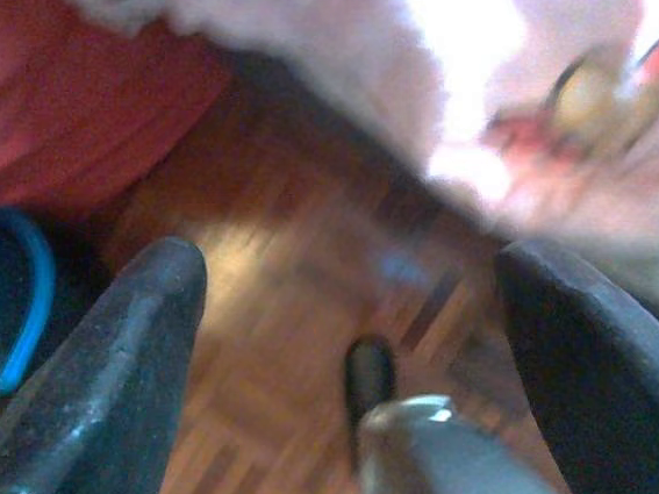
Question: Which object lies further away from the lens, point (x=474, y=314) or point (x=644, y=380)?
Answer: Point (x=474, y=314).

Question: The wooden floor at (x=279, y=309) is how far from the camera in meters?
Answer: ~0.615 meters.

Question: In three-dimensional space, how far apart are the wooden floor at (x=279, y=309) and point (x=522, y=112) in meters?
Answer: ~0.459 meters.

Question: the depth at point (x=510, y=108) in meters?
Answer: ~0.203 meters.

